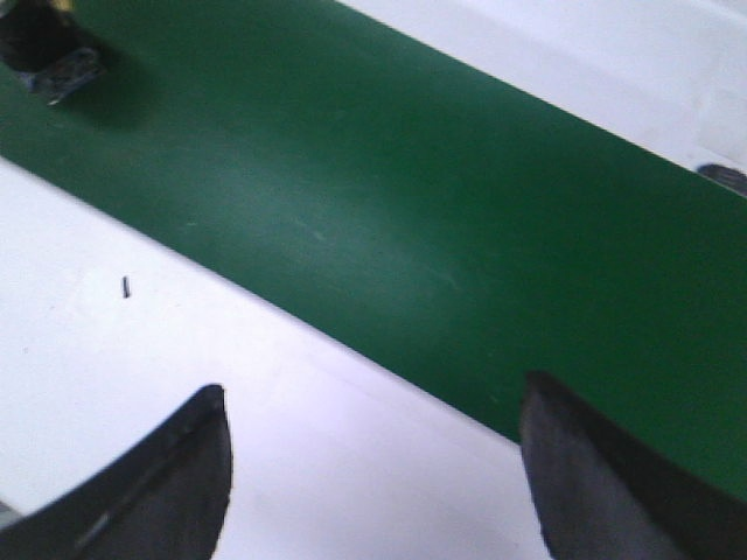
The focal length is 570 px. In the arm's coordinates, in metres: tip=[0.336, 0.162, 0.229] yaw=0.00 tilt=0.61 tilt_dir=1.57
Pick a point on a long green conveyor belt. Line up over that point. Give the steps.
Long green conveyor belt: at (458, 228)
Where the gripper would land: (384, 416)
Error right in the image ≈ 0.036 m
Error up in the image ≈ 0.085 m
Image right, in the arm's axes = (cos(yaw), sin(yaw)) = (cos(0.00), sin(0.00)) = (1.000, 0.000)
Image up, in the arm's axes = (-sin(yaw), cos(yaw)) = (0.000, 1.000)
Move = error right × image right + error up × image up = 0.036 × (1.000, 0.000) + 0.085 × (0.000, 1.000) = (0.036, 0.085) m
Target = tip + move = (0.336, 0.162) + (0.036, 0.085) = (0.372, 0.247) m
Distance to move = √(0.036² + 0.085²) = 0.092 m
Already lined up (within 0.02 m)? 0.092 ≥ 0.02, so no
